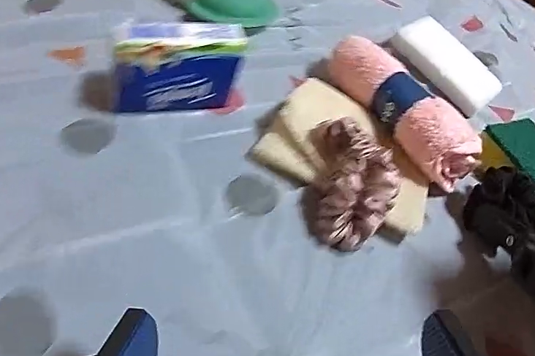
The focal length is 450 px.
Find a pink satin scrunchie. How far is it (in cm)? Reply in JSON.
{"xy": [361, 182], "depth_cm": 22.9}
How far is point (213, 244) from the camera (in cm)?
21.2
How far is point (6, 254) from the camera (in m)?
0.175
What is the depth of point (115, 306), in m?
0.177
